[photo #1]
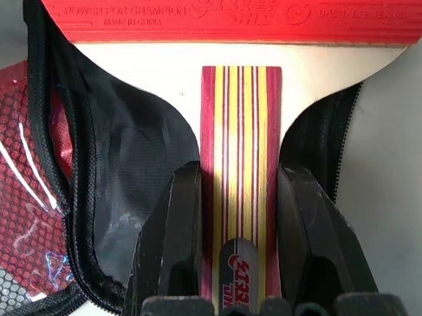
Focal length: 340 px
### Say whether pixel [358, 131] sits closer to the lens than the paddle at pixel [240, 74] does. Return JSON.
{"estimate": false}

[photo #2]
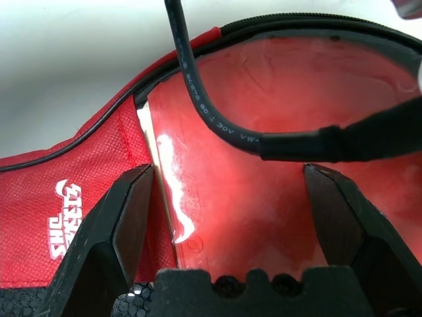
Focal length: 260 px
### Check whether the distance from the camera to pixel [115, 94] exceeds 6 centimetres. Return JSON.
{"estimate": true}

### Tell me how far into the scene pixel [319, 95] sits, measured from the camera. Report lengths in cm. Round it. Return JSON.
{"estimate_cm": 13}

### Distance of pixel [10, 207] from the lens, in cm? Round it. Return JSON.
{"estimate_cm": 11}

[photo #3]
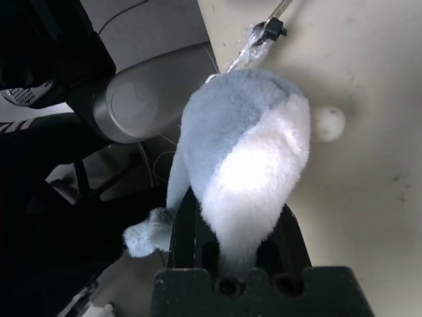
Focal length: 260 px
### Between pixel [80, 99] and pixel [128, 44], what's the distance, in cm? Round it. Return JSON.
{"estimate_cm": 78}

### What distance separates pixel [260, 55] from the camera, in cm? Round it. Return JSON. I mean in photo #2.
{"estimate_cm": 13}

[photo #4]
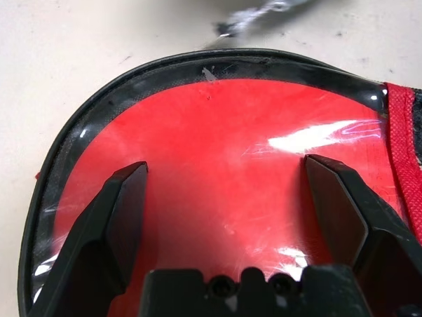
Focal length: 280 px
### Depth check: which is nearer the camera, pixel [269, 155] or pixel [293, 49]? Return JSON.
{"estimate": "pixel [269, 155]"}

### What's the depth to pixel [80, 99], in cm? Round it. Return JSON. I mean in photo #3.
{"estimate_cm": 35}

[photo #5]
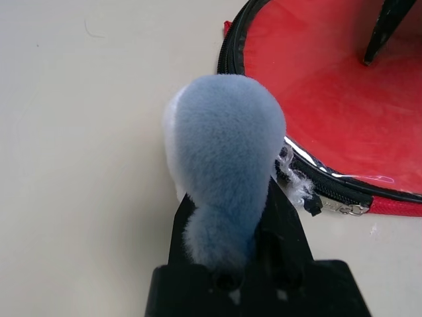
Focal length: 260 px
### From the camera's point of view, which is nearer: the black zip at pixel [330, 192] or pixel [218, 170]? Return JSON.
{"estimate": "pixel [218, 170]"}

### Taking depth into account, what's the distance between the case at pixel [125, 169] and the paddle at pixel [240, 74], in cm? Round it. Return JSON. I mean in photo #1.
{"estimate_cm": 8}

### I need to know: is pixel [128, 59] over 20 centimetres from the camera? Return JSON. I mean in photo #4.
{"estimate": false}

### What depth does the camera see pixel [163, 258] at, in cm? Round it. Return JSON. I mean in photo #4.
{"estimate_cm": 11}

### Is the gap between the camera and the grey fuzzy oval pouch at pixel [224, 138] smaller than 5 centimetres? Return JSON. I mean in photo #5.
{"estimate": false}

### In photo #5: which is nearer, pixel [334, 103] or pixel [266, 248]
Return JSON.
{"estimate": "pixel [266, 248]"}

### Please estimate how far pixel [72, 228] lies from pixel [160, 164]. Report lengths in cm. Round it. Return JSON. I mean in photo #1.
{"estimate_cm": 6}

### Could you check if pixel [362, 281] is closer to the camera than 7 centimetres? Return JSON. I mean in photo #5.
{"estimate": false}

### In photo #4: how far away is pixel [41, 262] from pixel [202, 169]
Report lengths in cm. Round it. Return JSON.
{"estimate_cm": 7}

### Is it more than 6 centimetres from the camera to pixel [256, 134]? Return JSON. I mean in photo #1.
{"estimate": true}

